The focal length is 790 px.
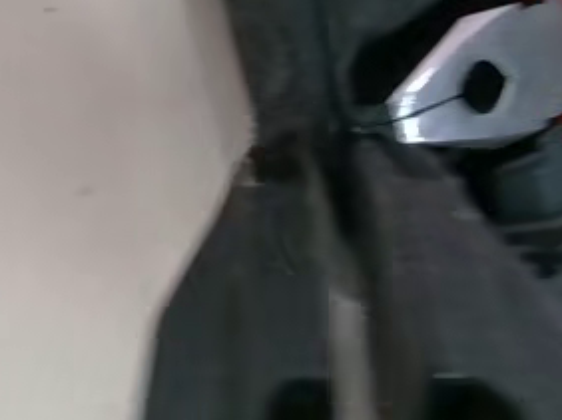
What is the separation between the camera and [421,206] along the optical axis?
80 millimetres

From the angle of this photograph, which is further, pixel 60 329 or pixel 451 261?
pixel 60 329

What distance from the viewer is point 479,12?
119mm

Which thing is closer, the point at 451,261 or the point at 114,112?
the point at 451,261

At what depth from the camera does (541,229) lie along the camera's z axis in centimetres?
13.0

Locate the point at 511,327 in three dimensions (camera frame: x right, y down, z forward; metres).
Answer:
(0.019, 0.010, 0.068)

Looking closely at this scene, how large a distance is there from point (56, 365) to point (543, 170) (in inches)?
3.19

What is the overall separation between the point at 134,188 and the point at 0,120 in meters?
0.021

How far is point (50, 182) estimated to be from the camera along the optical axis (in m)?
0.104

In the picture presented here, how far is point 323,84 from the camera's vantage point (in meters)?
0.099

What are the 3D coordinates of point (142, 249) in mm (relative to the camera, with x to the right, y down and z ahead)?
(-20, 5, 112)

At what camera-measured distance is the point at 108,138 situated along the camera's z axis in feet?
0.356

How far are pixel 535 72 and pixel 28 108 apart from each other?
79 mm

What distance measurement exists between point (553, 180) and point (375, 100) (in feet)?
0.138

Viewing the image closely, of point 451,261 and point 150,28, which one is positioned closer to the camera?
point 451,261

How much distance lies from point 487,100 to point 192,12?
47 millimetres

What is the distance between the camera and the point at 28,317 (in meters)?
0.104

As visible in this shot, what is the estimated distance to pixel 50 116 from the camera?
10.4 centimetres

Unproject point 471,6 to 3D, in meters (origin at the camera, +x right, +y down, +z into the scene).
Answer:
(0.030, -0.032, 0.122)

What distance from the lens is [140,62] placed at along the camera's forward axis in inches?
4.37
